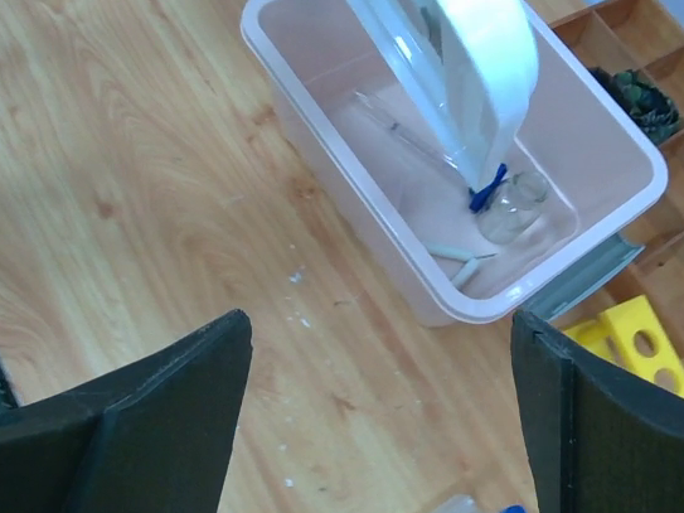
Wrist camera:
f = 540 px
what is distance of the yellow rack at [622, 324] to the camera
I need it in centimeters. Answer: Approximately 39.1 centimeters.
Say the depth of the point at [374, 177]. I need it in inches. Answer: Approximately 20.4 inches.
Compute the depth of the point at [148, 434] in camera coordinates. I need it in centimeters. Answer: Approximately 9.2 centimeters.
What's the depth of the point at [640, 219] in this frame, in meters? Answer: Approximately 0.520 meters.
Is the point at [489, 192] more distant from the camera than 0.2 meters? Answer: Yes.
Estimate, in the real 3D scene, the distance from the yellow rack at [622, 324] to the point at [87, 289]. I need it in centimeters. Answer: Approximately 42.6 centimeters.
